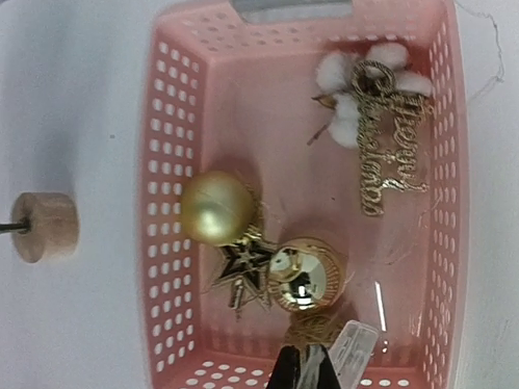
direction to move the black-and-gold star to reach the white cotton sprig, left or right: right
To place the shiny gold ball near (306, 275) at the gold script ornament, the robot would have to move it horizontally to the right in the image.
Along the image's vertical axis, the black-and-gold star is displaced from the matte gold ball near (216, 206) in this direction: down.
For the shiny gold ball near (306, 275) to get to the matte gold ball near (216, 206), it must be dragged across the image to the left.
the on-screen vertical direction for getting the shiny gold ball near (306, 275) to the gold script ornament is up
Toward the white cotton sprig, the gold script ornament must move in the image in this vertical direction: up.
